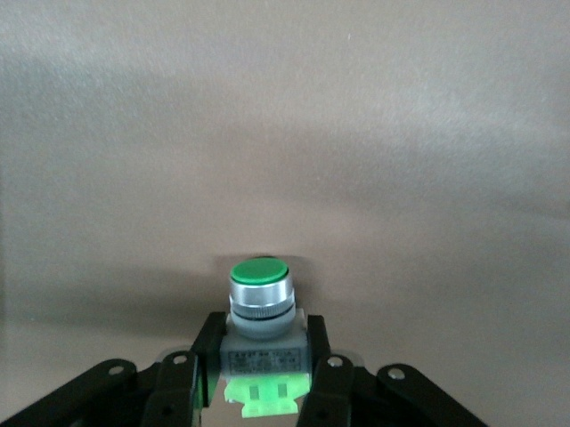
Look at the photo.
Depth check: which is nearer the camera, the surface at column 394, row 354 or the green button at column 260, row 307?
the green button at column 260, row 307
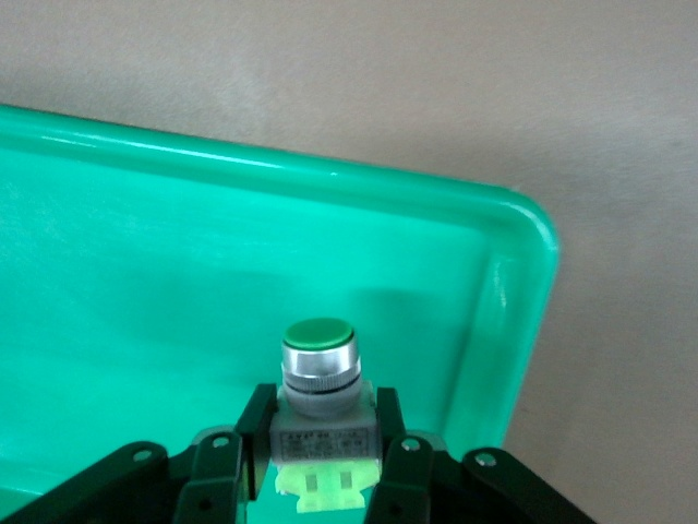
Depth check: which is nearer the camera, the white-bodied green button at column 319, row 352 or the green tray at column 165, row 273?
the white-bodied green button
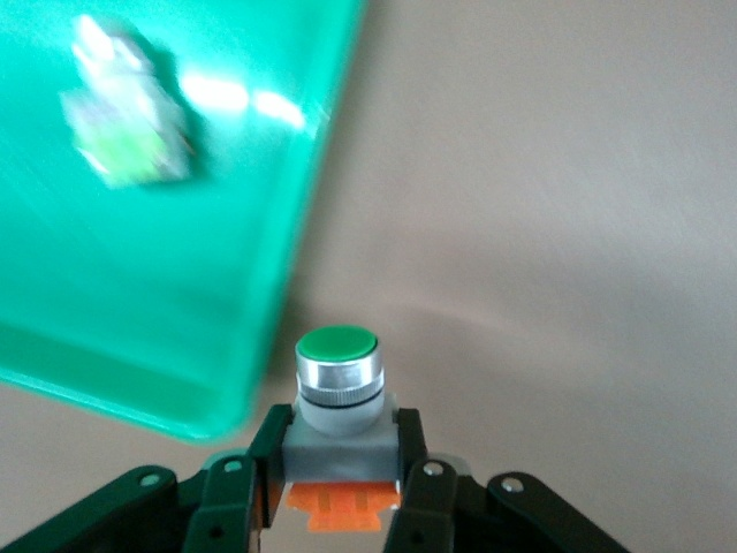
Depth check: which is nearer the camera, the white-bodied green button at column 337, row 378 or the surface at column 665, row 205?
the white-bodied green button at column 337, row 378
